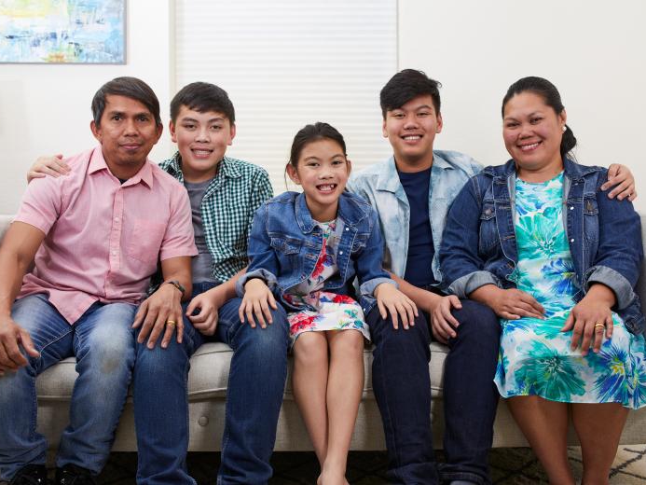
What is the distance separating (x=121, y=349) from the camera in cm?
129

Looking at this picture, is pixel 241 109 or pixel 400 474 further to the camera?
pixel 241 109

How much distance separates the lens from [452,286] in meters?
1.55

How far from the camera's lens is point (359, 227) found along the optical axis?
1.59 meters

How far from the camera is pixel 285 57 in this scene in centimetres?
254

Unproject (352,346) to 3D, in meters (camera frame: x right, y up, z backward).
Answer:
(0.07, -0.25, -1.38)

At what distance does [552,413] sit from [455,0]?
174 centimetres

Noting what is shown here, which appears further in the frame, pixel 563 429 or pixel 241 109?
pixel 241 109

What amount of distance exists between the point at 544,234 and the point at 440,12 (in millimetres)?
1239

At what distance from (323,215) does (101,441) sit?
30.9 inches

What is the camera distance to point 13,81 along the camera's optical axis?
241 centimetres

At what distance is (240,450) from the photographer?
48.6 inches

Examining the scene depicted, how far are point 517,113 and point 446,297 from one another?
557mm

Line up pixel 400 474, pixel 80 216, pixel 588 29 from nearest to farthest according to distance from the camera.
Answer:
pixel 400 474, pixel 80 216, pixel 588 29

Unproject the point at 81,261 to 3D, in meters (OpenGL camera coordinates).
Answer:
(-0.64, -0.05, -1.50)

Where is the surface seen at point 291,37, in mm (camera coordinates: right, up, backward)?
(-141, 909, -2530)

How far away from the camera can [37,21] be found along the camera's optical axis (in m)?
2.37

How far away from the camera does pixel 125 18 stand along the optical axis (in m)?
2.39

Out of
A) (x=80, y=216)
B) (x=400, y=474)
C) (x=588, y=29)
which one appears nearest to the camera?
(x=400, y=474)

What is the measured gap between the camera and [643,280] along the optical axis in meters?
1.46

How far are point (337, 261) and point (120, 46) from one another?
1488 millimetres

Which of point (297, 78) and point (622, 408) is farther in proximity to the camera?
point (297, 78)

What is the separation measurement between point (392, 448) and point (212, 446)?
443 millimetres
